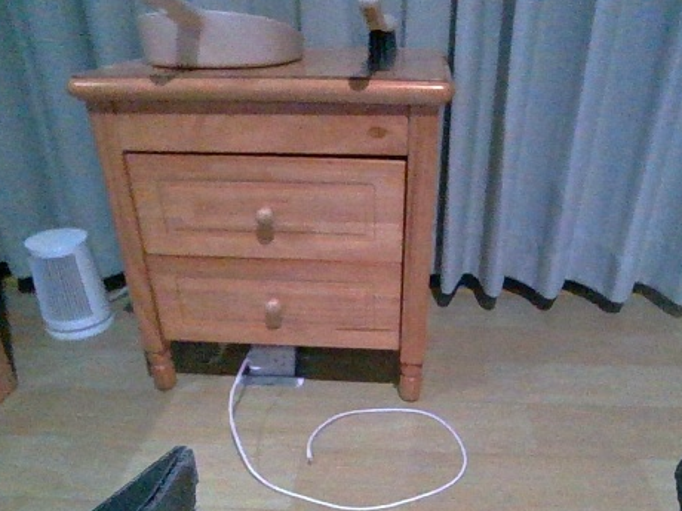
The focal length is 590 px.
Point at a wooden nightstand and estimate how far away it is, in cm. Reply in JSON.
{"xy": [273, 190], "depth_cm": 80.6}
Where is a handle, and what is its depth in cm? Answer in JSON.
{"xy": [165, 3], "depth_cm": 70.6}
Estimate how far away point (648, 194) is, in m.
0.980
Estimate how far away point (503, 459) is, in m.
0.889
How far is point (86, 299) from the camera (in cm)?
109.7
